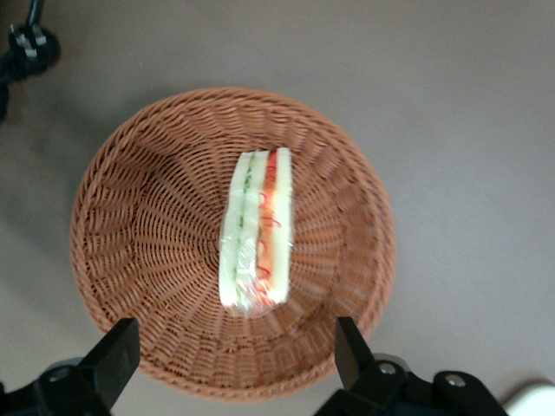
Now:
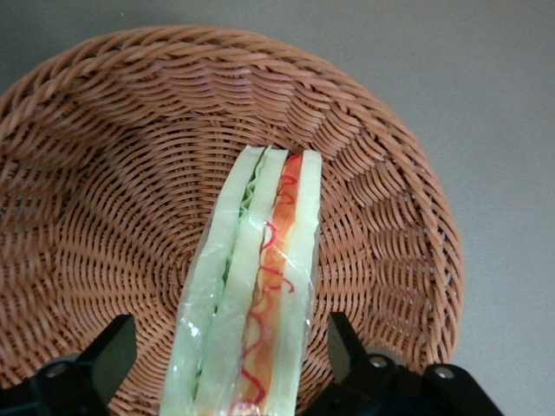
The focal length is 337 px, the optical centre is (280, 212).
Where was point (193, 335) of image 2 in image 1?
[230, 255]
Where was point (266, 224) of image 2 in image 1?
[260, 194]
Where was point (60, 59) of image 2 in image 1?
[128, 123]
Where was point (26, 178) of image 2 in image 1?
[113, 197]
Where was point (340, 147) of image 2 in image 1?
[300, 142]
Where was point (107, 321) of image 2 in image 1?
[173, 284]
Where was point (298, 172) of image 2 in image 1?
[276, 162]
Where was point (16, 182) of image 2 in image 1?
[108, 201]
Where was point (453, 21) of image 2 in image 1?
[361, 47]
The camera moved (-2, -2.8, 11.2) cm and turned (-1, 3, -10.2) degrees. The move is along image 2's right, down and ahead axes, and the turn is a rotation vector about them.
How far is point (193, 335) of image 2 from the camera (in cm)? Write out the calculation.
Same point in image 1: (230, 255)
Lens distortion: small
Without the rotation = (230, 255) rotated by (1, -3, 10.2) degrees = (206, 238)
Disparity in y = 238 - 335 = -97 px
Pixels from centre = 238 - 212 = 26 px
Depth = (focal length * move down - pixels from centre * move ahead) / disparity = (337 * (-2.8) - 26 * 11.2) / (-97) = (-943.6 - 291.2) / (-97) = -1234.8 / (-97) = 12.7 cm
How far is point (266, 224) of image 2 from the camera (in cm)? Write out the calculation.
Same point in image 1: (260, 194)
Lens distortion: small
Without the rotation = (260, 194) rotated by (1, -3, 10.2) degrees = (246, 183)
Disparity in y = 183 - 224 = -41 px
Pixels from centre = 183 - 212 = -29 px
Depth = (focal length * move down - pixels from centre * move ahead) / disparity = (337 * (-2.8) - (-29) * 11.2) / (-41) = (-943.6 - (-324.8)) / (-41) = -618.8 / (-41) = 15.1 cm
